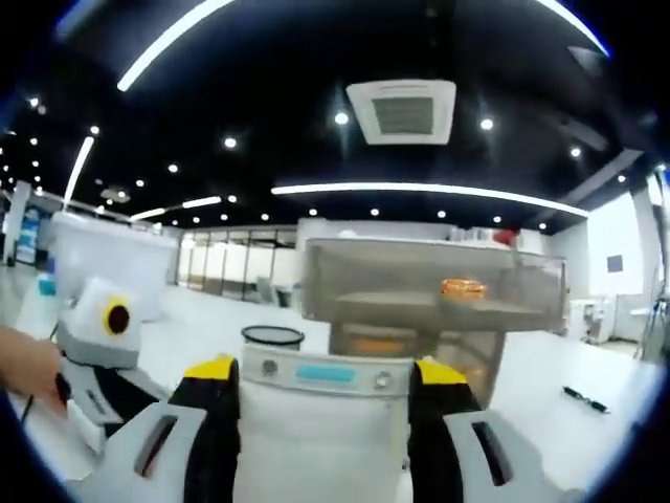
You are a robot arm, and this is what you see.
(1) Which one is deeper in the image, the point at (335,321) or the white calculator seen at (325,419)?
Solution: The point at (335,321).
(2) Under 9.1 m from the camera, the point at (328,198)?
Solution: Yep.
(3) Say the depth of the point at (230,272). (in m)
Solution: 5.634 m.
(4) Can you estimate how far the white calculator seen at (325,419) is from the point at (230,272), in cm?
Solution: 615.3 cm.
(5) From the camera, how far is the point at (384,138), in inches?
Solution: 84.1 in.
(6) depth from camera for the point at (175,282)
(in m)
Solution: 5.501 m.
